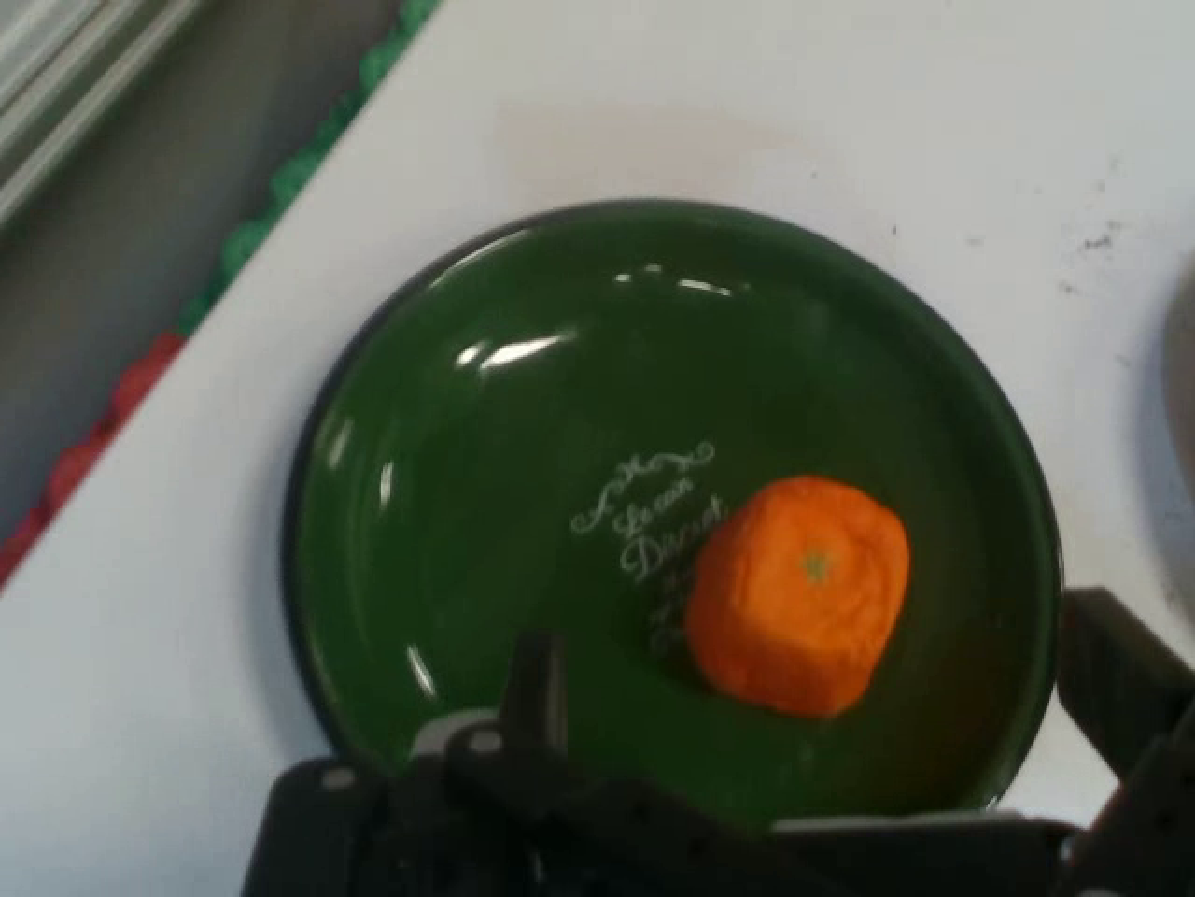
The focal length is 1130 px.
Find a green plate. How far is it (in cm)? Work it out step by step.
Pixel: (533, 434)
Edges: (301, 446), (1060, 571)
Size in the image = √((1060 − 301)² + (571 − 446)²) = 769 px
Physical size ≈ 22.2 cm
Depth = focal length × physical size ÷ size in the image = 1130 × 22.2 ÷ 769 = 32.6 cm
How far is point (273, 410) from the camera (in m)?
0.357
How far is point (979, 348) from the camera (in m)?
0.399
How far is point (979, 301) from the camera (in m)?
0.408
